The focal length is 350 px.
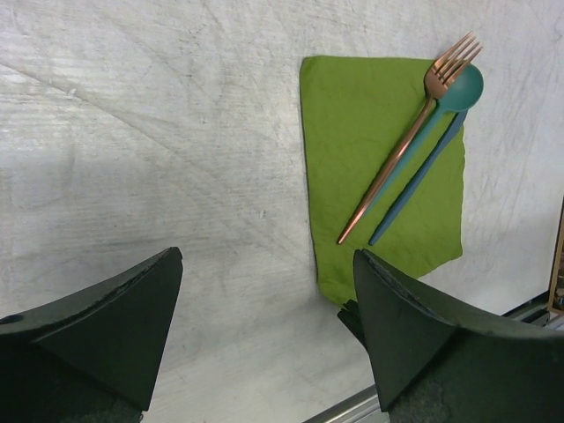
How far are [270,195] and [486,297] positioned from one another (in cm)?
35.2

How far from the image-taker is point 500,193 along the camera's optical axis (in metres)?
0.412

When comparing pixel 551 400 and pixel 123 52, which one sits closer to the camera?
pixel 551 400

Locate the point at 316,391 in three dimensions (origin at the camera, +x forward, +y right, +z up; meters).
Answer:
(0.292, 0.031, -0.150)

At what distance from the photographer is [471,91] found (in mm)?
312

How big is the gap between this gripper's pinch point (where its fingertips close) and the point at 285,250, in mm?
102

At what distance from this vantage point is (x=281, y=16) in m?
0.220

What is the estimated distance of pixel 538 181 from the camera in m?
0.463

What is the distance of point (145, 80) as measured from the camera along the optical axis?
0.600 feet

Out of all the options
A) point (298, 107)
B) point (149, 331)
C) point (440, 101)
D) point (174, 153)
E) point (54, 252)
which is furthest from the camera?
point (440, 101)

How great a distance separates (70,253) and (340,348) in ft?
0.736

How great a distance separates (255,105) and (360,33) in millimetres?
108

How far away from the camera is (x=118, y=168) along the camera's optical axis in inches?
7.18

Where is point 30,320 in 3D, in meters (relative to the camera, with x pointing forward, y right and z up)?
(0.073, -0.053, -0.022)

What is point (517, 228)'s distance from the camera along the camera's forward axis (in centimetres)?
45.3

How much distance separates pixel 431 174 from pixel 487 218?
0.131 metres

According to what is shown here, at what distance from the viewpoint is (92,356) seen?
0.079 m

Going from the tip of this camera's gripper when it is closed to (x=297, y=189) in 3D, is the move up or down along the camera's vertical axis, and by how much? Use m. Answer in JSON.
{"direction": "up", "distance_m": 0.035}

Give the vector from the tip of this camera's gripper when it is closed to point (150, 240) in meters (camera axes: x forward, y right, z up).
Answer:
(0.048, -0.069, 0.003)

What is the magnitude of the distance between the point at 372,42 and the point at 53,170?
9.22 inches

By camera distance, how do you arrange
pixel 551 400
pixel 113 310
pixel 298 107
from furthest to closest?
pixel 298 107 → pixel 113 310 → pixel 551 400

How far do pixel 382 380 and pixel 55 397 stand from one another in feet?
0.284

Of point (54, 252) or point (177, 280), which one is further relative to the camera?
point (54, 252)

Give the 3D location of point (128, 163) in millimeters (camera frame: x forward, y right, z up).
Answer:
(185, -81, 28)

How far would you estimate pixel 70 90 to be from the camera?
16.5 centimetres

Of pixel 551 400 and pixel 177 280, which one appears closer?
pixel 551 400

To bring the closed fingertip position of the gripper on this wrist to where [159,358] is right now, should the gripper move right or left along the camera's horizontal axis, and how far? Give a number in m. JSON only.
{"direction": "left", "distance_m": 0.038}
